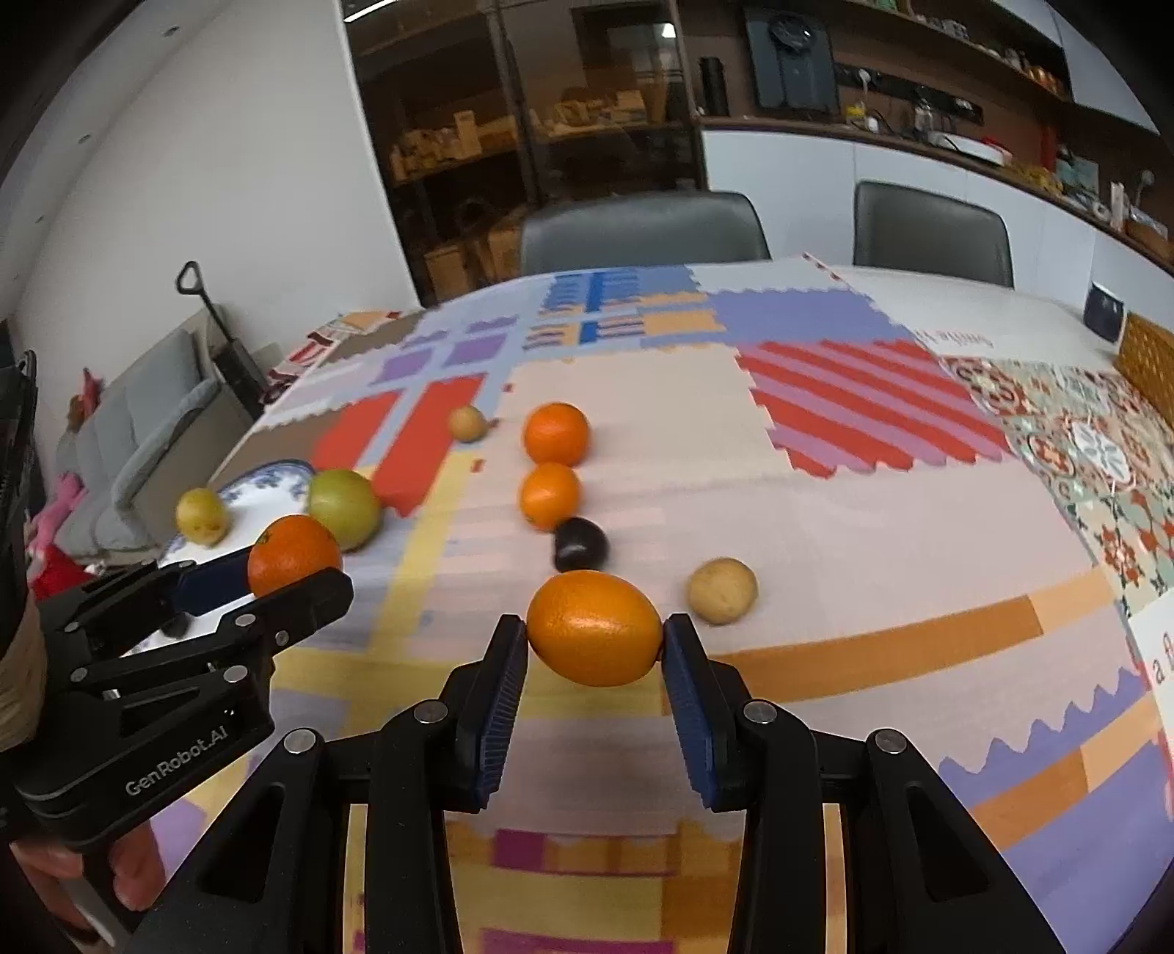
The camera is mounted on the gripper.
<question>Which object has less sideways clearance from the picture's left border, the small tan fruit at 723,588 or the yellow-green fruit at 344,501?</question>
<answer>the yellow-green fruit</answer>
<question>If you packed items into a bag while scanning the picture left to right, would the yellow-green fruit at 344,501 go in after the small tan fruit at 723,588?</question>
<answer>no</answer>
